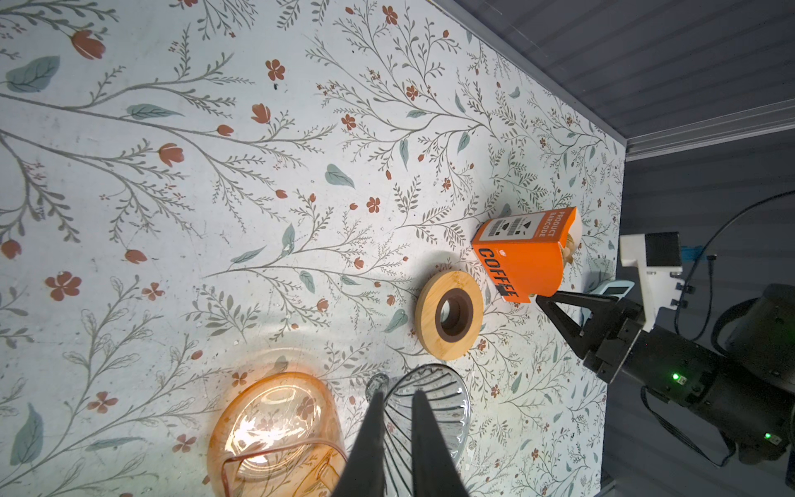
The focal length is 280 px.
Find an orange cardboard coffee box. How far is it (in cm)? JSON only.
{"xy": [523, 245], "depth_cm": 31.7}
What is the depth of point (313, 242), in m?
0.269
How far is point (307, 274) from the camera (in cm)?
26.7
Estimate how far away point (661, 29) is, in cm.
38.2
